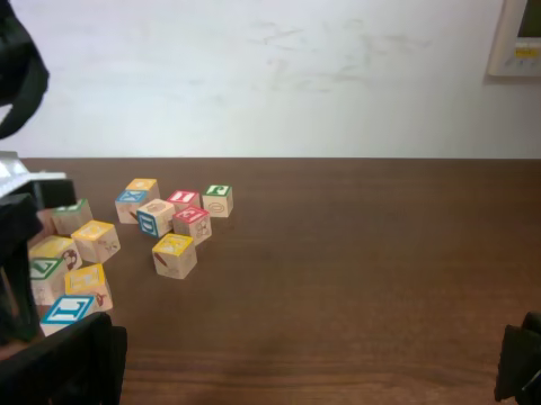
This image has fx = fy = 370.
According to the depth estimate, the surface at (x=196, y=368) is 0.278m from the camera.
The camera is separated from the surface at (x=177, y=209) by 0.436m.
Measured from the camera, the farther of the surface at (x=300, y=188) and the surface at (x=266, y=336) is the surface at (x=300, y=188).
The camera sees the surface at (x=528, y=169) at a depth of 0.577m.
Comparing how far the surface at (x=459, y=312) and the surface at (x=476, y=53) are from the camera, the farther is the surface at (x=476, y=53).
